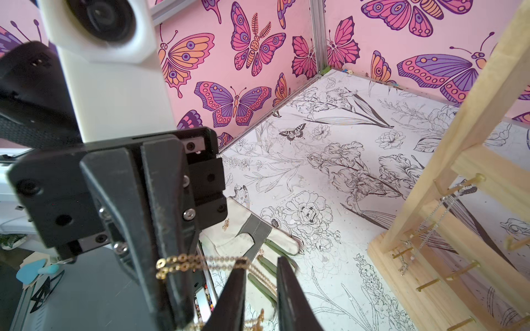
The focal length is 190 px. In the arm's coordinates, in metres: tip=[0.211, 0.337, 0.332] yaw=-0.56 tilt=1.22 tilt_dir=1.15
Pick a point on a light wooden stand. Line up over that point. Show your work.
Light wooden stand: pixel (444, 307)
Where the gripper would land: (326, 320)
Offset right in the picture ≈ 0.171 m
Offset up in the picture ≈ 0.012 m
Picture right, in the arm's axes = (cos(yaw), sin(yaw)) = (cos(-0.56), sin(-0.56)) = (0.847, -0.531)
Picture up, in the arm's axes = (-sin(yaw), cos(yaw)) = (0.531, 0.847)
Move = offset right × picture right + offset up × picture up = 0.171 × (0.847, -0.531) + 0.012 × (0.531, 0.847) = (0.151, -0.081) m
Goal = tip + move = (0.211, 0.337) + (0.151, -0.081) = (0.362, 0.256) m
Length of the move = √(0.151² + (-0.081)²) = 0.171 m
Lined up already (within 0.02 m)? 0.171 ≥ 0.02, so no
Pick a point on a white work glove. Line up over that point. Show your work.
White work glove: pixel (221, 242)
Where the gripper would land: (326, 320)
Offset right in the picture ≈ -0.219 m
Offset up in the picture ≈ 0.146 m
Picture right, in the arm's axes = (cos(yaw), sin(yaw)) = (cos(-0.56), sin(-0.56)) = (0.847, -0.531)
Picture up, in the arm's axes = (-sin(yaw), cos(yaw)) = (0.531, 0.847)
Move = offset right × picture right + offset up × picture up = -0.219 × (0.847, -0.531) + 0.146 × (0.531, 0.847) = (-0.108, 0.240) m
Goal = tip + move = (0.211, 0.337) + (-0.108, 0.240) = (0.103, 0.577) m
Length of the move = √((-0.108)² + 0.240²) = 0.263 m
Lined up already (within 0.02 m)? 0.263 ≥ 0.02, so no
